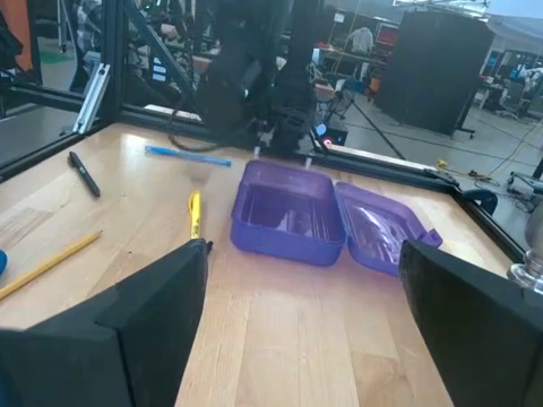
(1) Which is nearer to the camera, would you say: the surface at (235, 348) or the surface at (515, 74)?
Solution: The surface at (235, 348).
(2) how far the surface at (460, 121) from the surface at (472, 77)
A rough figure will do.
Solution: 55 centimeters.
(3) Who is nearer to the camera, the surface at (464, 71) or the surface at (148, 320)?
Solution: The surface at (148, 320).
(4) Distance, the surface at (458, 62) to the surface at (148, 320)? A rough figure will do.
Solution: 517 centimeters.
(5) Find the distance between the surface at (472, 77) and the camera. A rough figure will do.
Solution: 442 centimeters.
